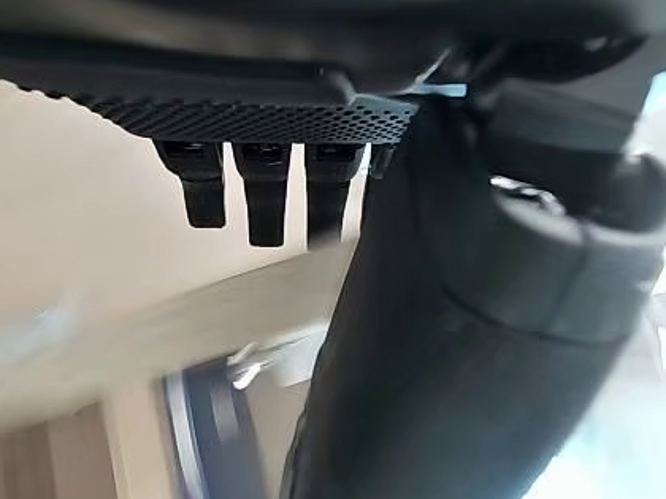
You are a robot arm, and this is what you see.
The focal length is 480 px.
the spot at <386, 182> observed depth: 0.070 m
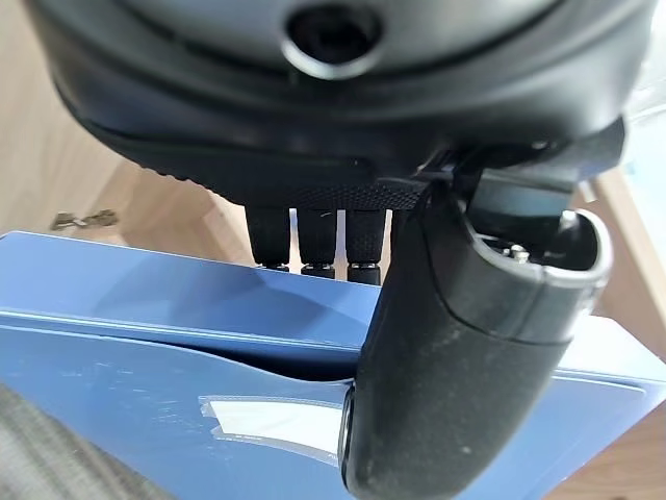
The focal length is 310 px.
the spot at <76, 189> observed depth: 0.467 m
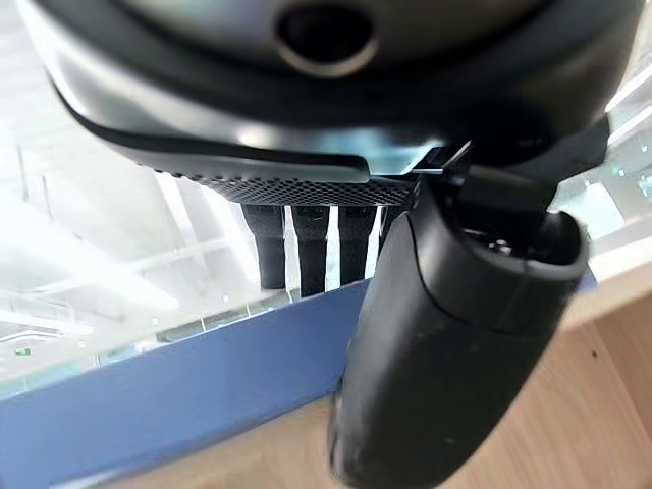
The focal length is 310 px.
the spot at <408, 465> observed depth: 0.075 m
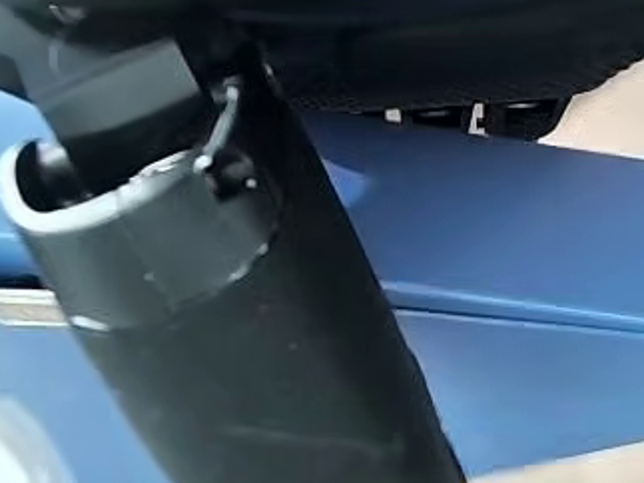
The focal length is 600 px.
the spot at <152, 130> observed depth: 0.058 m
